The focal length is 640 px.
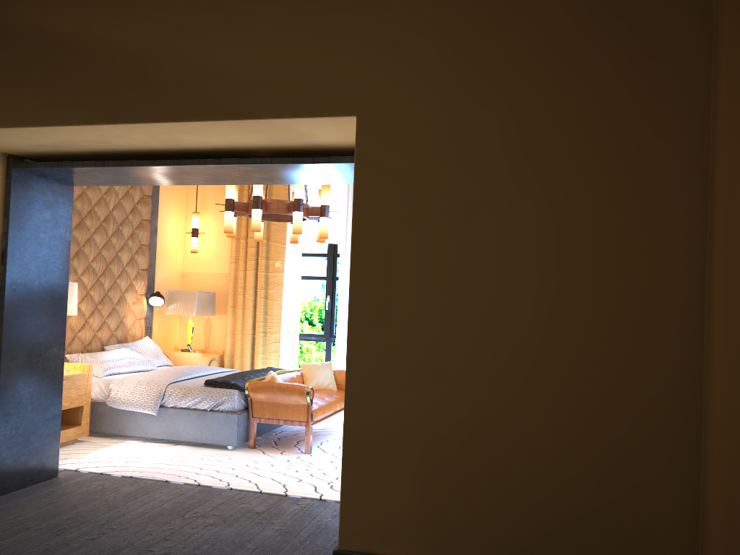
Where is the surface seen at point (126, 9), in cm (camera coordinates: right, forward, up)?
(-126, 332, 146)

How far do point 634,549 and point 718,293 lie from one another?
110cm

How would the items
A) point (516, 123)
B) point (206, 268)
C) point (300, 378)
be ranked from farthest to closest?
point (206, 268) → point (300, 378) → point (516, 123)

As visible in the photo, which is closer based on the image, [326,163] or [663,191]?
[663,191]

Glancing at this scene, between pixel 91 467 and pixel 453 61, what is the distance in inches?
157

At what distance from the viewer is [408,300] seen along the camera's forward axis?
9.52ft

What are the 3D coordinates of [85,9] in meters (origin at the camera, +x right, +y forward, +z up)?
(-1.50, 3.38, 1.49)

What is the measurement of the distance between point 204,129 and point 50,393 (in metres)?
2.41

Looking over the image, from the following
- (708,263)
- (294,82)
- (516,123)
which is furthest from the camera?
(294,82)

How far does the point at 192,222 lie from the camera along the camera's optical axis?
27.1 ft

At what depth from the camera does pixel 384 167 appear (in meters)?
2.95

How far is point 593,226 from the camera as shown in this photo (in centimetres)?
272

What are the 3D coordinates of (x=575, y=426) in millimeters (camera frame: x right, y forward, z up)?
(869, 2709, -571)

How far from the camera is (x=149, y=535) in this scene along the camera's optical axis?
140 inches

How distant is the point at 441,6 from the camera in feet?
9.57

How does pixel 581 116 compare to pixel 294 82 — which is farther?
pixel 294 82

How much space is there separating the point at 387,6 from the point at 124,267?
5220mm

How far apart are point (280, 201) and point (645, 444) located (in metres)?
4.08

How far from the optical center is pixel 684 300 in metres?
2.63

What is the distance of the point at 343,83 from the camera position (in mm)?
3017

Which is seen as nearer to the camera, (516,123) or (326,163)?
(516,123)

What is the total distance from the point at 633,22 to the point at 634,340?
4.41ft

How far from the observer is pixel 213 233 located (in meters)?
8.45
